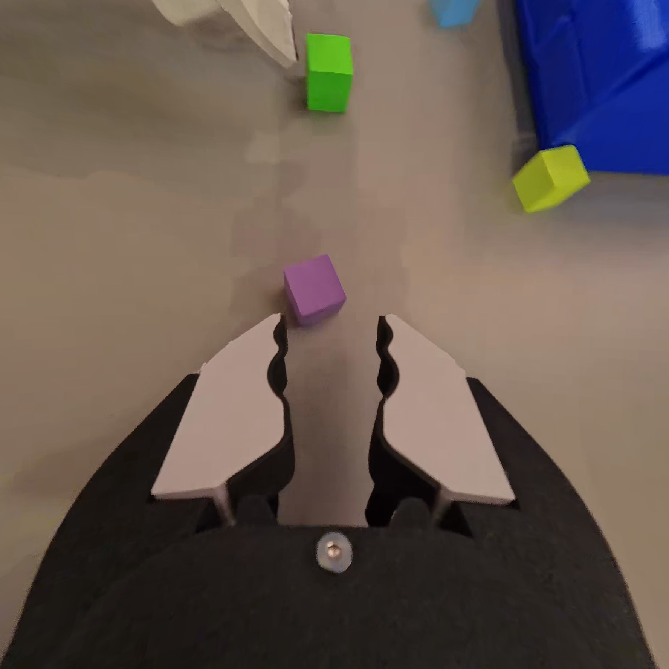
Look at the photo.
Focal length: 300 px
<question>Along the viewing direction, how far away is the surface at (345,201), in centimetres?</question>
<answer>about 19.3 centimetres</answer>
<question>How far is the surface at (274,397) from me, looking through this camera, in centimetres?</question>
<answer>about 8.3 centimetres</answer>
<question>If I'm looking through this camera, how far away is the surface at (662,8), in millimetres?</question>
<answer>about 225 millimetres</answer>
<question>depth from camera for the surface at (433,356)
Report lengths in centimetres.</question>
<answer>about 10.1 centimetres</answer>
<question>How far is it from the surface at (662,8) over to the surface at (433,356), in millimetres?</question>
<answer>about 337 millimetres</answer>
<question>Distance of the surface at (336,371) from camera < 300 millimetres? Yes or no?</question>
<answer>yes</answer>
